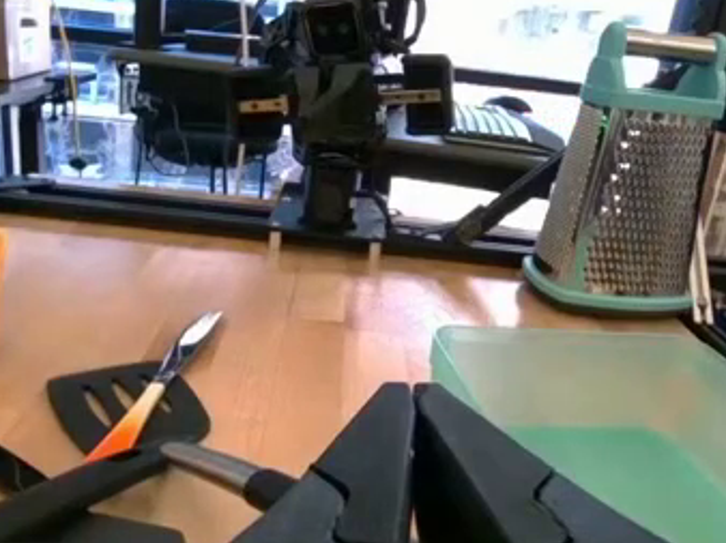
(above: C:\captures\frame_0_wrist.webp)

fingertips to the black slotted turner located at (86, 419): 0.343 m
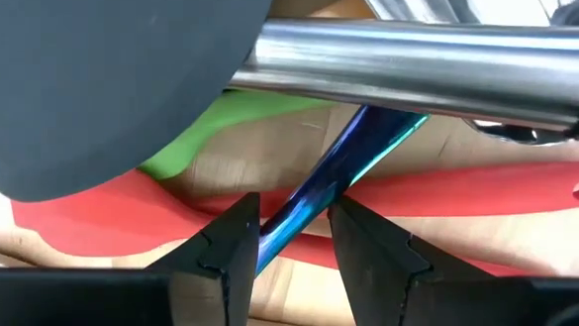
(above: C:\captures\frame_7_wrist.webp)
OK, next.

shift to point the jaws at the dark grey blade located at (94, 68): Left by 0.042 m / up by 0.049 m
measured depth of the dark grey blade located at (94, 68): 0.059 m
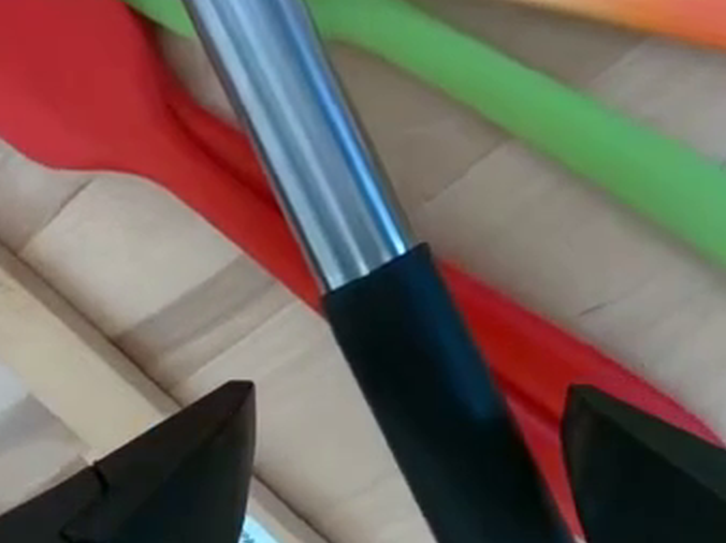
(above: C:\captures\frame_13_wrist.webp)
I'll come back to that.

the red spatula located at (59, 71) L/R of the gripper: Left
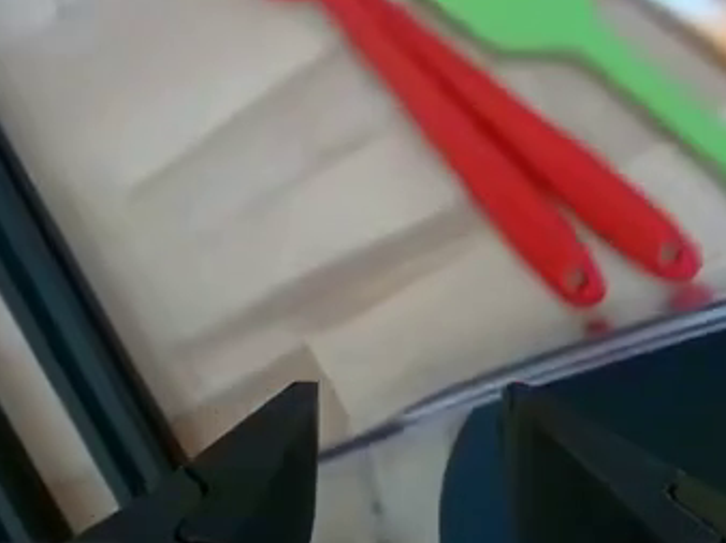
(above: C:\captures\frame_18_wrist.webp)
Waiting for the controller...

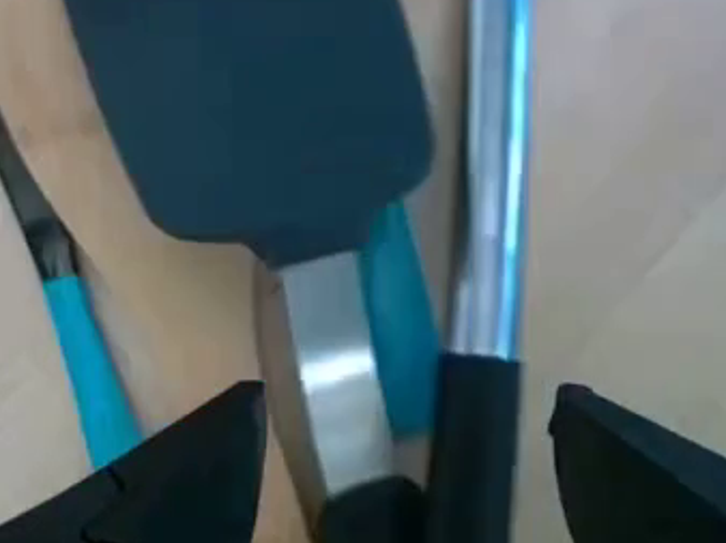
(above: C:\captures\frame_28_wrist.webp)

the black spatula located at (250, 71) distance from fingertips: 0.085 m
